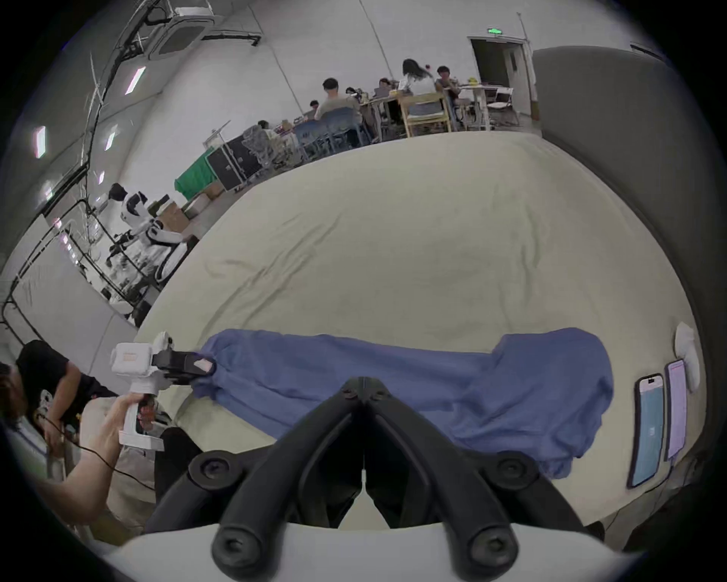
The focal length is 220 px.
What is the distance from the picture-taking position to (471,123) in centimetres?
265.2

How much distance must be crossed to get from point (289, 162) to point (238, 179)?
188.5cm

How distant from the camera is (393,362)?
262 mm

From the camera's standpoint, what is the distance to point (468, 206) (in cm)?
43.5

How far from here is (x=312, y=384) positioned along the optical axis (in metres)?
0.270

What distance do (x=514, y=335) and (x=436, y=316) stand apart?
114mm

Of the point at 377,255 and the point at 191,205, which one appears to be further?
the point at 191,205

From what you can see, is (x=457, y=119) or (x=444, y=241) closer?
(x=444, y=241)

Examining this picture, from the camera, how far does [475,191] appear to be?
46.9cm

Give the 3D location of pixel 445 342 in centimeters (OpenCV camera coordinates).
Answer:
(10.9, 6.8, 26.8)

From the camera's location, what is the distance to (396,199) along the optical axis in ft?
1.789

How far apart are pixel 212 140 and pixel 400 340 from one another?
899.0 cm

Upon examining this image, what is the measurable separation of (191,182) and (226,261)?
9306mm

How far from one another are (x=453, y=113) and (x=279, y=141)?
2876 mm

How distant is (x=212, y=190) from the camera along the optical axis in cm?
585.1

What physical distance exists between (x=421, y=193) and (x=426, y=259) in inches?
10.45

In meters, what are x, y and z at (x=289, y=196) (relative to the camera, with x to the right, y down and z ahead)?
(-0.327, -0.424, 0.870)

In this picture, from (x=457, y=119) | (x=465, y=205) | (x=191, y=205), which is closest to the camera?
(x=465, y=205)

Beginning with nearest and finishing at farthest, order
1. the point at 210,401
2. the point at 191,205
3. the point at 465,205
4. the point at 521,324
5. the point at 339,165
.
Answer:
the point at 521,324
the point at 210,401
the point at 465,205
the point at 339,165
the point at 191,205

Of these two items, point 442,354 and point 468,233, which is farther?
point 468,233

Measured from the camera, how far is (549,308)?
9.33 inches

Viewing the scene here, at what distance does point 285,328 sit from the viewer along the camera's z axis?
37.2 centimetres

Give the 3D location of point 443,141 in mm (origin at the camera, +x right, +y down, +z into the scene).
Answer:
(382, -716, 825)
